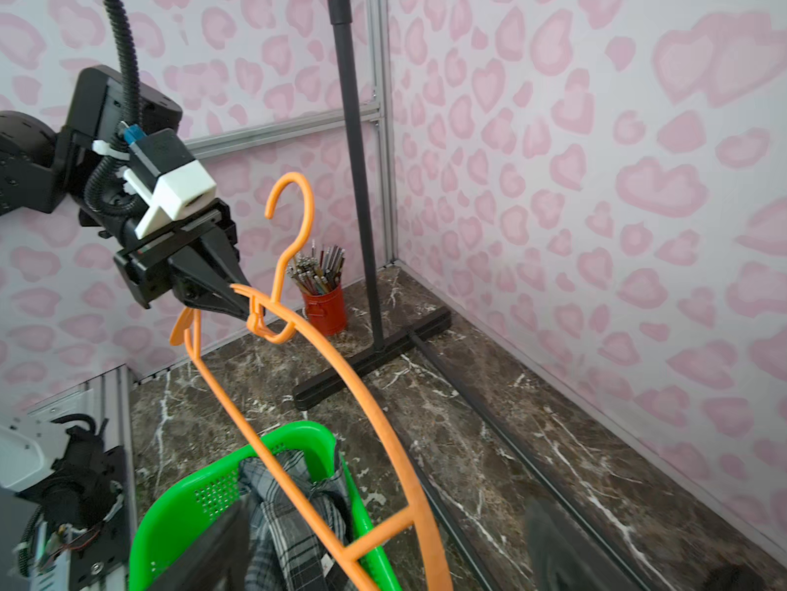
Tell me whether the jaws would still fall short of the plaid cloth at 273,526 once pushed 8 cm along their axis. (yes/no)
Yes

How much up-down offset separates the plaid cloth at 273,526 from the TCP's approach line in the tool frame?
25.2 cm down

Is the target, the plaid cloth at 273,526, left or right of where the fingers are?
Left

